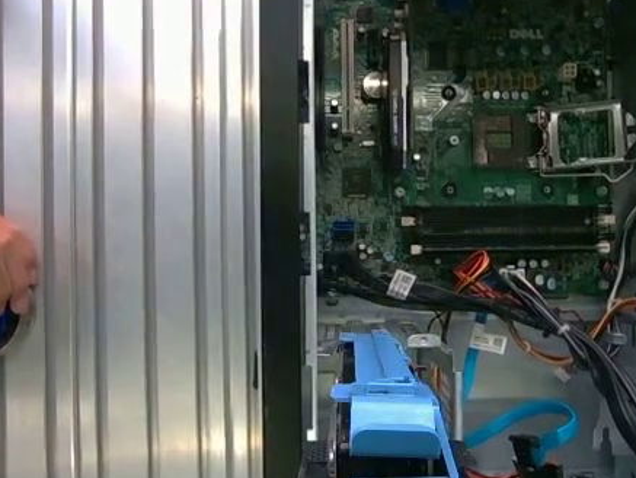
The point at (456, 426) — depth?
A. 61.3 centimetres
B. 30.6 centimetres
B.
Could you estimate how far the point at (598, 133) is from the camera?
A. 26.8 centimetres
B. 16.4 centimetres
C. 43.8 centimetres
C.
I need the actual distance from the point at (456, 426) to the point at (603, 203), not the on-screen one.
A. 14.4 centimetres
B. 8.9 centimetres
C. 37.8 centimetres
D. 23.3 centimetres
D.
Tell me the distance from the viewpoint to the point at (630, 437).
A. 32.7 centimetres
B. 65.2 centimetres
A.
Distance of the point at (603, 203) from the lens?
A. 29.8 centimetres
B. 43.5 centimetres
B.
please estimate depth for the point at (472, 115)
A. 87.4 centimetres
B. 44.1 centimetres
B.
